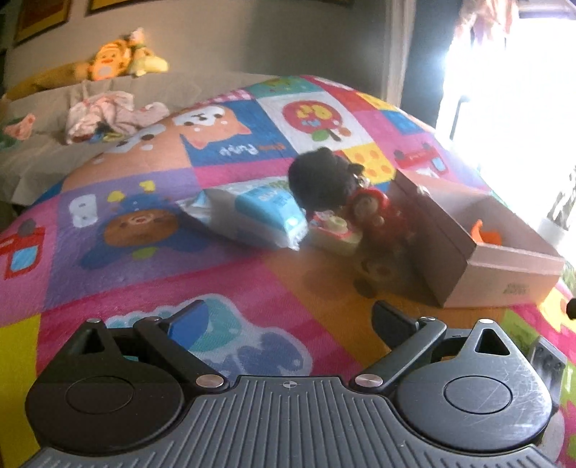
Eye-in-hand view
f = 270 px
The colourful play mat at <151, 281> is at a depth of 188 mm.
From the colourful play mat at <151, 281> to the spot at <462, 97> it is 3653 mm.
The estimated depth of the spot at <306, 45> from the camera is 1171 mm.
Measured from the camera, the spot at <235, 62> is 1191 mm away.
